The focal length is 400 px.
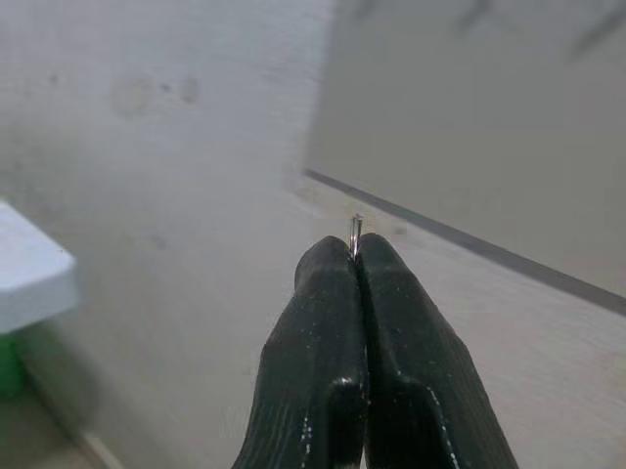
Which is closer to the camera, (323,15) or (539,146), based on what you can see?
(539,146)

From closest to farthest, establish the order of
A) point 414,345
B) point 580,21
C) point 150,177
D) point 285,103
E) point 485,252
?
1. point 414,345
2. point 580,21
3. point 485,252
4. point 285,103
5. point 150,177

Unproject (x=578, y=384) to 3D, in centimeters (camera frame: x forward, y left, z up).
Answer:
(24.9, -16.8, -10.0)

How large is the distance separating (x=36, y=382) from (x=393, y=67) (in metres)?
1.09

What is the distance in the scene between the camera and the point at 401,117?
270mm

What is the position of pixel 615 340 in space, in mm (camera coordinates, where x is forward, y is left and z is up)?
(231, -178, -67)

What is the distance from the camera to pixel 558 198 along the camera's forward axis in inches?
8.96

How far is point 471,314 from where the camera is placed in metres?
0.28

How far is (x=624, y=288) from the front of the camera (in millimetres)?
221

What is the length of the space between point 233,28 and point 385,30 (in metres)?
0.14

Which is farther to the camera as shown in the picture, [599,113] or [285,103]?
[285,103]

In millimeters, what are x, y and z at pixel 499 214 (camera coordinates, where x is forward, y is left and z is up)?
(249, -118, 8)

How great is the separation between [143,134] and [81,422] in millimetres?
744

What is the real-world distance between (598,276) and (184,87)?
14.68 inches

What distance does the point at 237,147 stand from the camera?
371 millimetres

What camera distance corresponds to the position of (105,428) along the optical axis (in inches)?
32.26

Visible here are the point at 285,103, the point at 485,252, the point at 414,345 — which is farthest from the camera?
the point at 285,103

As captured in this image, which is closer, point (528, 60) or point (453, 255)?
point (528, 60)

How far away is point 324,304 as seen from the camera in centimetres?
6.7

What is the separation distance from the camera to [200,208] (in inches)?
16.79

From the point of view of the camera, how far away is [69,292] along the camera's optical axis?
38.4 centimetres

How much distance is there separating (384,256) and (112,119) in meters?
0.49

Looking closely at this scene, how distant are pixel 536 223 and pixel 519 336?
0.261 ft
